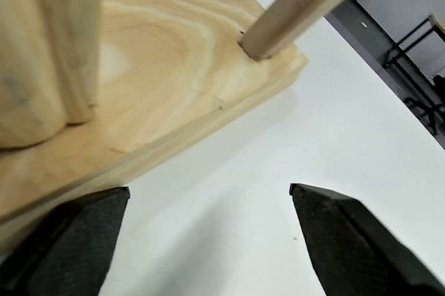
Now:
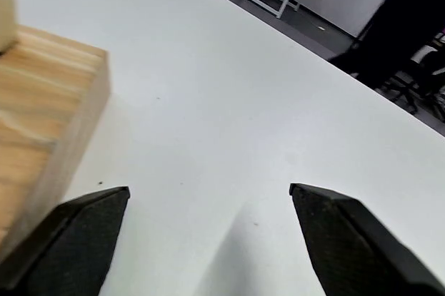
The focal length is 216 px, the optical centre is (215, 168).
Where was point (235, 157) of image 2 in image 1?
hidden
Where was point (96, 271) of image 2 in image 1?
on the gripper
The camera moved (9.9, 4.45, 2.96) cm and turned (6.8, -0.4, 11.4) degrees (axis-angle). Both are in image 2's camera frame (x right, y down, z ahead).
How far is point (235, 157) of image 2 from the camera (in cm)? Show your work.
Same point in image 1: hidden, so can't triangulate
Depth ≈ 15.4 cm
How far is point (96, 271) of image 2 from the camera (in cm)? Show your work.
Same point in image 1: it moves with the camera, so can't triangulate
Depth ≈ 7.5 cm
